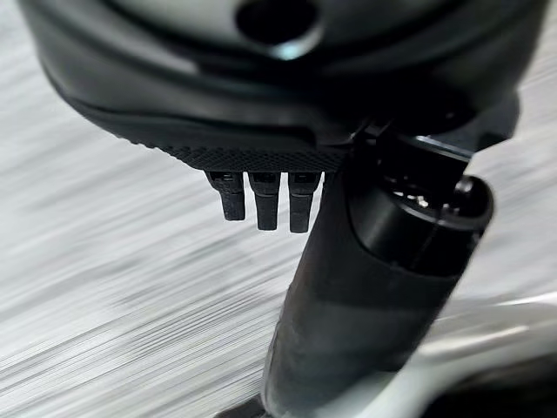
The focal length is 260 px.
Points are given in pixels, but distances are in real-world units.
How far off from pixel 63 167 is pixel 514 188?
98.8 centimetres

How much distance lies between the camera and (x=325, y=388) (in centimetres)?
7.9

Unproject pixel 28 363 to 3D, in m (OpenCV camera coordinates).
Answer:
(-0.545, 0.299, 0.531)

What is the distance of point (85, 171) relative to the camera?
1.833 feet

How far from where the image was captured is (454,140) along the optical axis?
52 millimetres

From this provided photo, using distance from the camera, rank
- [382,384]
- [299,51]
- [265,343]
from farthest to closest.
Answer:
[265,343] > [382,384] > [299,51]

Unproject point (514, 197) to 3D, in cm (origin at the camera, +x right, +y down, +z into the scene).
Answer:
(49.9, -4.9, 58.5)

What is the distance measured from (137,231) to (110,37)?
1.945ft

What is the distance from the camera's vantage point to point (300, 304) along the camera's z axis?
0.229 feet

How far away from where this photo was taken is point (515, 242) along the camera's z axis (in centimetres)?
57.2

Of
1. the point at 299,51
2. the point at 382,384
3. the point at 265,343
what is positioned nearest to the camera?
the point at 299,51

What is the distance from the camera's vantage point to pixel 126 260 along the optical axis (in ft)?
1.795

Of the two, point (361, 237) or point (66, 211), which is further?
point (66, 211)

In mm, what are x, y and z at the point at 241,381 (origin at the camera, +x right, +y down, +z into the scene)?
(-102, 331, 537)

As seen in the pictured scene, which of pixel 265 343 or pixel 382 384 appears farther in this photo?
pixel 265 343

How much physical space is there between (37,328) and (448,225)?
0.771 m

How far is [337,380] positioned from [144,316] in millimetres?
582

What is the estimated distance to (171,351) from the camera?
0.539 meters

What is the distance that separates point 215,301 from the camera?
54.7 centimetres

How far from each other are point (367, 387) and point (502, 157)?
714mm

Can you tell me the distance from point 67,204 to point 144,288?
9.55 inches

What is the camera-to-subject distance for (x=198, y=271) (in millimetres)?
549

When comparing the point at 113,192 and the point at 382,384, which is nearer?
the point at 382,384
